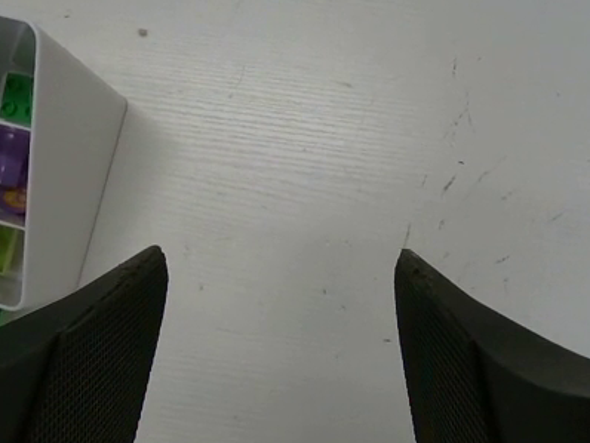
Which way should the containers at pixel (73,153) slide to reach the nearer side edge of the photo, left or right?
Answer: left
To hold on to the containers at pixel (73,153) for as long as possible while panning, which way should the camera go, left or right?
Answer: left
